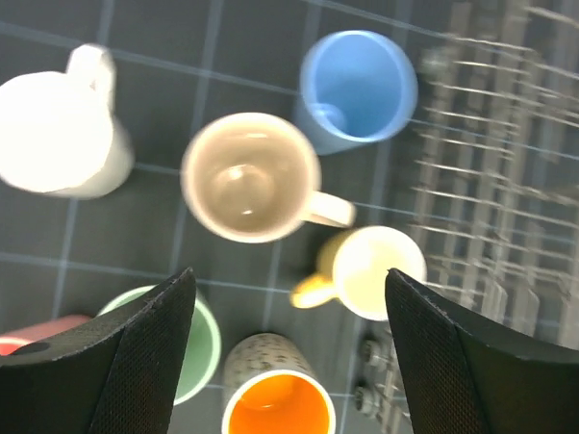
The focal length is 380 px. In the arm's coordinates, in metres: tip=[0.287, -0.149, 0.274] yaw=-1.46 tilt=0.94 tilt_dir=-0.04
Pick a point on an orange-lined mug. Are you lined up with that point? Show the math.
Orange-lined mug: at (279, 418)
Going straight down, the gripper lands at: (242, 261)
Error right in the picture ≈ 0.033 m
Error up in the picture ≈ -0.153 m
Picture right, in the arm's axes = (cos(yaw), sin(yaw)) = (cos(-1.46), sin(-1.46)) = (0.111, -0.994)
Picture up, in the arm's axes = (-sin(yaw), cos(yaw)) = (0.994, 0.111)
Move = error right × picture right + error up × picture up = 0.033 × (0.111, -0.994) + (-0.153) × (0.994, 0.111) = (-0.148, -0.050) m
New position = tip + move = (0.287, -0.149) + (-0.148, -0.050) = (0.139, -0.199) m
Distance to move = √((-0.148)² + (-0.050)²) = 0.156 m
Lined up (within 0.02 m)? 0.156 ≥ 0.02, so no
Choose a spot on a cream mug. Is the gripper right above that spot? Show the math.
Cream mug: at (251, 168)
Going straight down, the gripper lands at: (242, 261)
Error right in the picture ≈ 0.008 m
Error up in the picture ≈ 0.097 m
Picture right, in the arm's axes = (cos(yaw), sin(yaw)) = (cos(-1.46), sin(-1.46)) = (0.111, -0.994)
Picture up, in the arm's axes = (-sin(yaw), cos(yaw)) = (0.994, 0.111)
Move = error right × picture right + error up × picture up = 0.008 × (0.111, -0.994) + 0.097 × (0.994, 0.111) = (0.097, 0.003) m
New position = tip + move = (0.287, -0.149) + (0.097, 0.003) = (0.384, -0.146) m
Distance to move = √(0.097² + 0.003²) = 0.097 m
Lined up (within 0.02 m)? 0.097 ≥ 0.02, so no
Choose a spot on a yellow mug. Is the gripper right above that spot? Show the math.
Yellow mug: at (356, 259)
Going straight down, the gripper lands at: (242, 261)
Error right in the picture ≈ 0.088 m
Error up in the picture ≈ 0.004 m
Picture right, in the arm's axes = (cos(yaw), sin(yaw)) = (cos(-1.46), sin(-1.46)) = (0.111, -0.994)
Picture up, in the arm's axes = (-sin(yaw), cos(yaw)) = (0.994, 0.111)
Move = error right × picture right + error up × picture up = 0.088 × (0.111, -0.994) + 0.004 × (0.994, 0.111) = (0.014, -0.087) m
New position = tip + move = (0.287, -0.149) + (0.014, -0.087) = (0.301, -0.236) m
Distance to move = √(0.014² + (-0.087)²) = 0.088 m
Lined up (within 0.02 m)? 0.088 ≥ 0.02, so no
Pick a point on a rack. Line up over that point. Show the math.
Rack: at (507, 223)
Going straight down, the gripper lands at: (242, 261)
Error right in the picture ≈ 0.325 m
Error up in the picture ≈ 0.043 m
Picture right, in the arm's axes = (cos(yaw), sin(yaw)) = (cos(-1.46), sin(-1.46)) = (0.111, -0.994)
Picture up, in the arm's axes = (-sin(yaw), cos(yaw)) = (0.994, 0.111)
Move = error right × picture right + error up × picture up = 0.325 × (0.111, -0.994) + 0.043 × (0.994, 0.111) = (0.079, -0.318) m
New position = tip + move = (0.287, -0.149) + (0.079, -0.318) = (0.366, -0.467) m
Distance to move = √(0.079² + (-0.318)²) = 0.328 m
Lined up already (within 0.02 m)? 0.328 ≥ 0.02, so no
